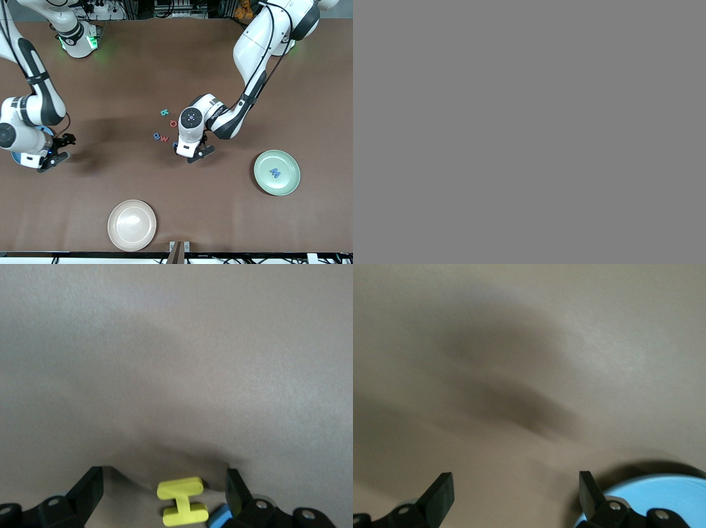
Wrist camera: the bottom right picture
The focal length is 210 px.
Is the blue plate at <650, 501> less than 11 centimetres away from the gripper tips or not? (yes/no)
No
